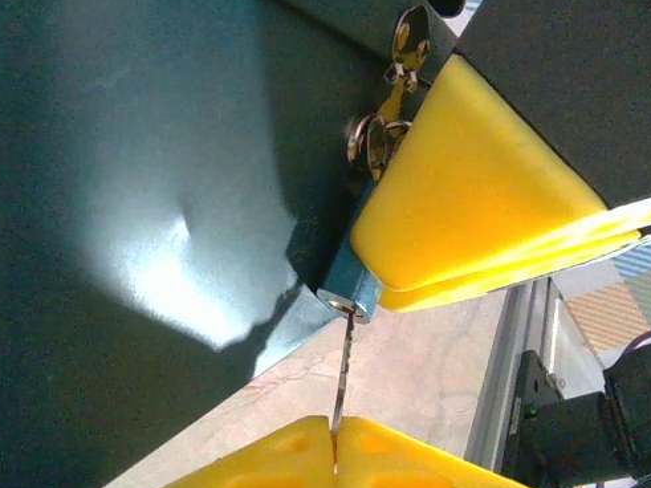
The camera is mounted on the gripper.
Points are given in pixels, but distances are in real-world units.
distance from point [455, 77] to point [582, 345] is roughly 68.0 cm
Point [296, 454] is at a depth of 7.6 cm.
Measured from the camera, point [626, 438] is 34.4 cm away.
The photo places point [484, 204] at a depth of 8.3 cm.
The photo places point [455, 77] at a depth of 8.4 cm.
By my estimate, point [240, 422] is 21.7 cm from the camera.
